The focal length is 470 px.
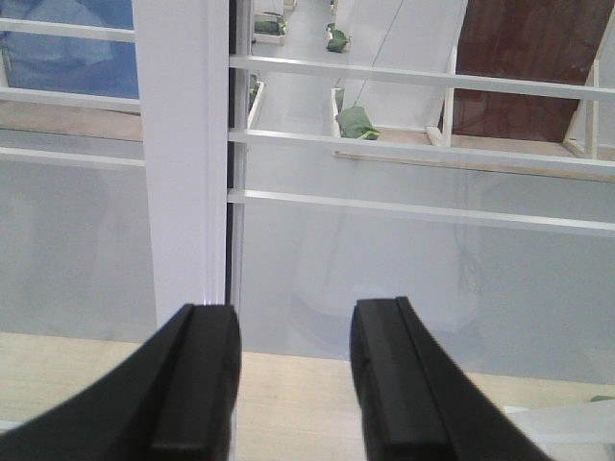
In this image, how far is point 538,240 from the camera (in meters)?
0.470

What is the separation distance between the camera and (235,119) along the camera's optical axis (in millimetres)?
428

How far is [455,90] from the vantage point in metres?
0.443

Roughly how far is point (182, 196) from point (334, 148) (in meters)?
0.149

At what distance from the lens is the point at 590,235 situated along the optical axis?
0.463 m

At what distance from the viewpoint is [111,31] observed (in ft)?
1.431

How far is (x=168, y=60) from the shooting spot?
1.392 ft

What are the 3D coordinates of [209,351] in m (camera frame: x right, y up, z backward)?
(-0.017, -0.028, -0.093)

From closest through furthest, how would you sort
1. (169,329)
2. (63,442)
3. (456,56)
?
1. (63,442)
2. (169,329)
3. (456,56)

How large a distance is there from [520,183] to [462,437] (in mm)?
408

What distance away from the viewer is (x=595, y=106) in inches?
17.41

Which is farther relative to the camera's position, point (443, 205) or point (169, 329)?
point (443, 205)

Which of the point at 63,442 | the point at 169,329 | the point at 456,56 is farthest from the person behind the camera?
the point at 456,56

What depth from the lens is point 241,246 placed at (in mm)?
502

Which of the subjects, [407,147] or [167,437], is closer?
[167,437]

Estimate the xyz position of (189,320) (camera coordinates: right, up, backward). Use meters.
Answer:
(-0.023, -0.024, -0.103)

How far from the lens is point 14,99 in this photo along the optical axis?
46.9 cm

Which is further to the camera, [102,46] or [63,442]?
[102,46]

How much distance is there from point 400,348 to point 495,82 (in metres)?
0.401

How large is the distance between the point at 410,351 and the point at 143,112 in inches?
16.27

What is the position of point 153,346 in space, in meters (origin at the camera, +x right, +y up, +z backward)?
(-0.028, -0.026, -0.092)

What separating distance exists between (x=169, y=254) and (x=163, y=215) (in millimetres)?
48

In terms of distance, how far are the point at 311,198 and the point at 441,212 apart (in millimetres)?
124
